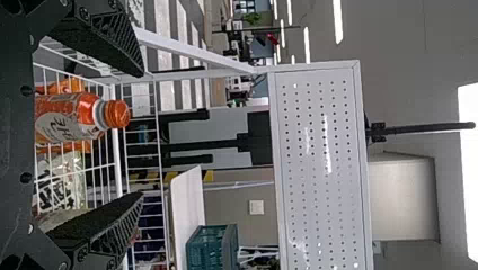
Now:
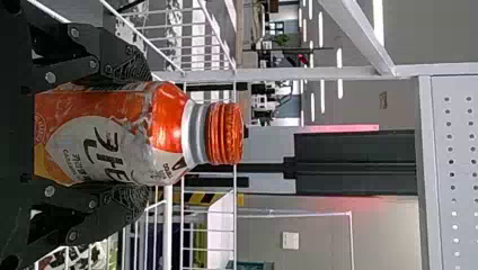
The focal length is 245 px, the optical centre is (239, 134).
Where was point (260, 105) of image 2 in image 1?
[235, 86]
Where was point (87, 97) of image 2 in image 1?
[49, 103]
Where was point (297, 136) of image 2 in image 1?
[250, 115]
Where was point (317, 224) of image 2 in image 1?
hidden
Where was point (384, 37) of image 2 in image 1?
[342, 16]
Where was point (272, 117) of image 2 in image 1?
[247, 97]
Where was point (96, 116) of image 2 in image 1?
[53, 112]
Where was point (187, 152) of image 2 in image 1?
[97, 124]
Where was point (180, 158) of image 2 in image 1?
[95, 126]
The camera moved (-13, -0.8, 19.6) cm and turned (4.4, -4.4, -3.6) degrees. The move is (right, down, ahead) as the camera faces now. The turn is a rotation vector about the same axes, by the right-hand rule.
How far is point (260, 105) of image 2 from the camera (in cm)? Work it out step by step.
In image 1: (235, 86)
Lens distortion: small
Without the rotation = (235, 86) rotated by (-4.4, 4.4, 3.6) degrees = (256, 106)
Shift in x = 256 − 260 = -4 px, too small to triangulate
Depth ≈ 790.2 cm
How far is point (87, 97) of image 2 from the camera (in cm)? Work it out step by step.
In image 1: (49, 103)
Lens distortion: small
Without the rotation = (49, 103) rotated by (-4.4, 4.4, 3.6) degrees = (80, 113)
Shift in y = 113 − 97 = 16 px
Pixels from centre = 113 − 134 = -21 px
Depth = (focal length × move down − pixels from centre × move ahead) / shift = (245 × (-0.8) − (-21) × 19.6) / 16 = (-196 − (-411.6)) / 16 = 215.6 / 16 = 13.5 cm
